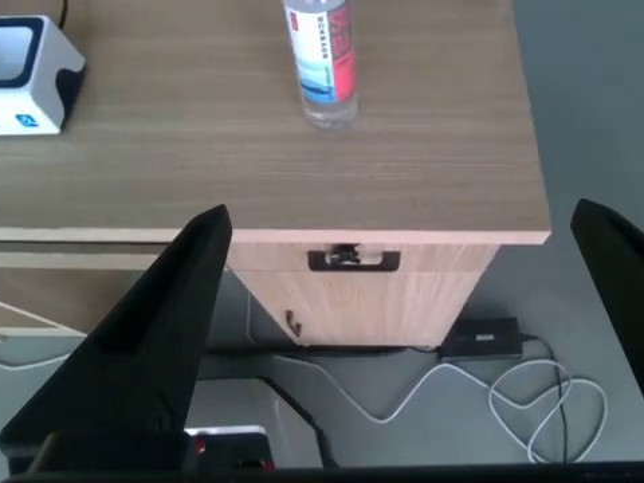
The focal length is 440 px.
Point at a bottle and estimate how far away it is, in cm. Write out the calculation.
Location: (332, 75)
Endpoints: (296, 65), (355, 61)
Apparent span = √((355 - 296)² + (65 - 61)²) = 59 px
Real span ≈ 5.5 cm
Distance = focal length · real span / apparent span = 440 · 5.5 / 59 = 41.0 cm
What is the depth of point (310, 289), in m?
0.649
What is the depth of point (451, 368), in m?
1.118
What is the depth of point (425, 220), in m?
0.438
